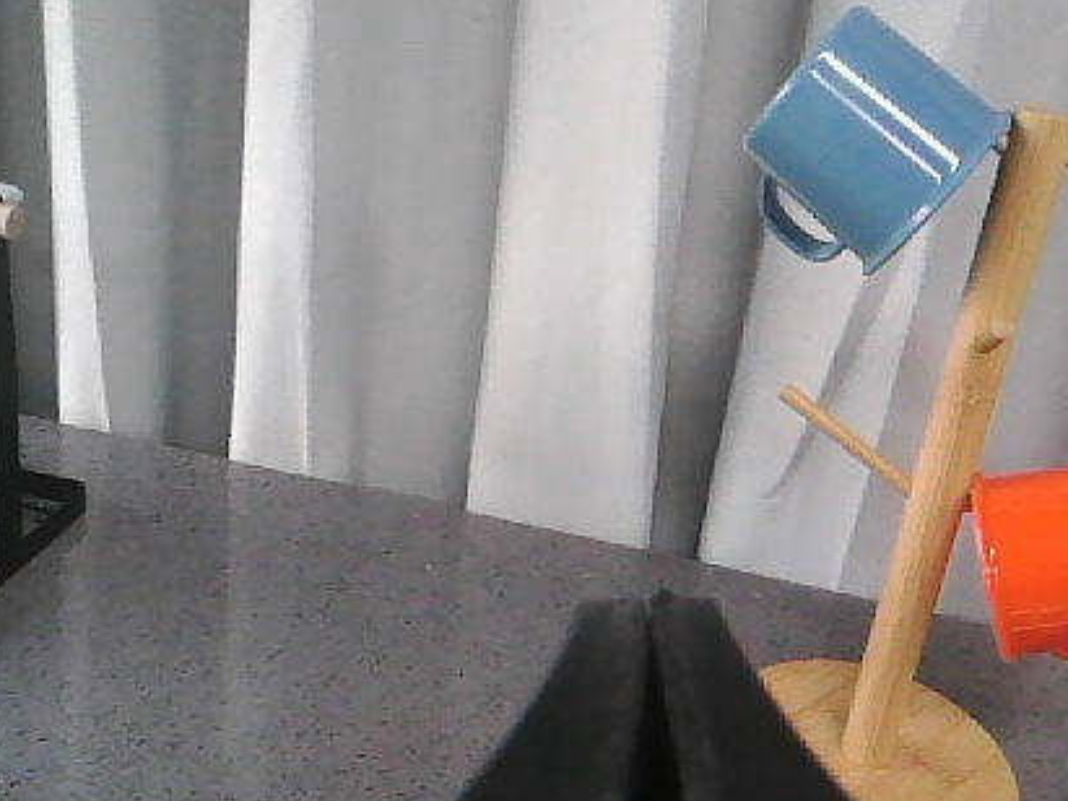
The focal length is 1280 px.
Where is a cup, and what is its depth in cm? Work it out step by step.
Position in the image: (869, 133)
Endpoints: (782, 87), (933, 210)
Size in the image = √((933 − 782)² + (210 − 87)²) = 195 px
Actual size ≈ 6.6 cm
Distance = focal length × actual size ÷ size in the image = 1280 × 6.6 ÷ 195 = 43.3 cm
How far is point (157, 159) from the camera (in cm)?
67.5
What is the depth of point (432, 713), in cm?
55.3
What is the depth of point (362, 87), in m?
0.62
